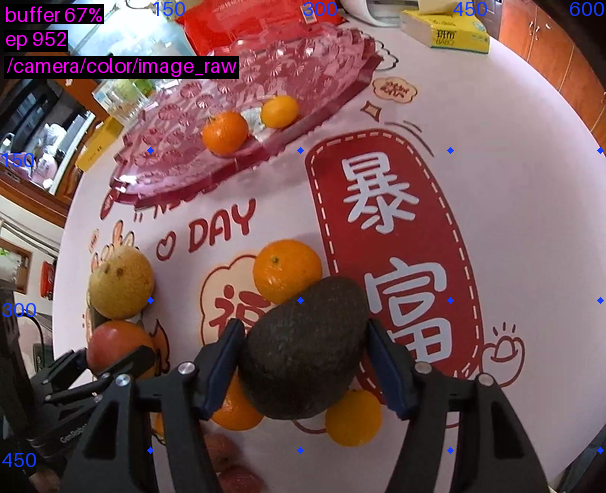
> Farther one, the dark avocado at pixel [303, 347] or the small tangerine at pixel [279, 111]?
The small tangerine.
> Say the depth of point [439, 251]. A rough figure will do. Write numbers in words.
Five inches.
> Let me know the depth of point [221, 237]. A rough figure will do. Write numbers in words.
Seven inches.
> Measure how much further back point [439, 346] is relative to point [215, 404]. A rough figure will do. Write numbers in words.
Two inches.
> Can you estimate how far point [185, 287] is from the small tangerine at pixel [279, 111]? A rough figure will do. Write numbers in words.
Seven inches.
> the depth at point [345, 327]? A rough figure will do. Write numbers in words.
Four inches.
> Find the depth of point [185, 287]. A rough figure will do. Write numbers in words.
Seven inches.
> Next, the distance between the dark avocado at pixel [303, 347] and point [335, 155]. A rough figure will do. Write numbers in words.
Six inches.
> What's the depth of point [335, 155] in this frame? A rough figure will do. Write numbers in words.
Seven inches.
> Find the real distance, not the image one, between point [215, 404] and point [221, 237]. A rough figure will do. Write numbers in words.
Six inches.
